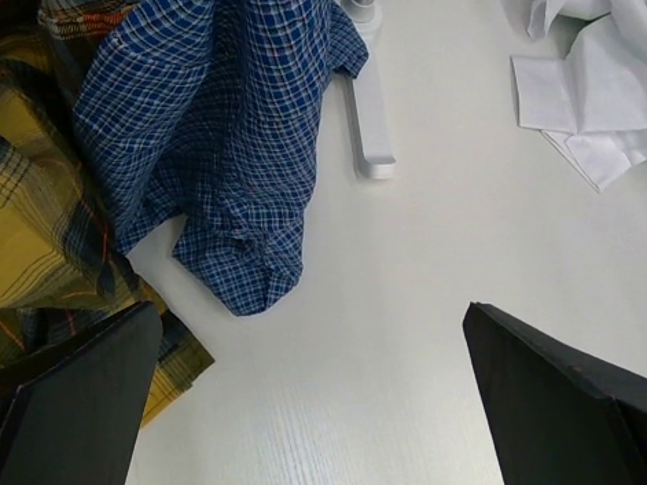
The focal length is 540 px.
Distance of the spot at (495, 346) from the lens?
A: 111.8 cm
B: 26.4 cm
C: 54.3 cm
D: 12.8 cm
D
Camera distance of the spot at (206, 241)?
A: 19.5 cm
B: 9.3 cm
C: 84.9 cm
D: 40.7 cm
D
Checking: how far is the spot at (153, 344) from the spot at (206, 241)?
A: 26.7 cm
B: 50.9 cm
A
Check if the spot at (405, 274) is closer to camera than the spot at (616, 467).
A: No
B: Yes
A
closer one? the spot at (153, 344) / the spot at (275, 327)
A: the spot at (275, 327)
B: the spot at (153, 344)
B
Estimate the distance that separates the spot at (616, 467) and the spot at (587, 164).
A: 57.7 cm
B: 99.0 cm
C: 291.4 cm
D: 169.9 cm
A
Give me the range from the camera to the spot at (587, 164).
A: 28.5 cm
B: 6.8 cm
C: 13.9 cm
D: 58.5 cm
D
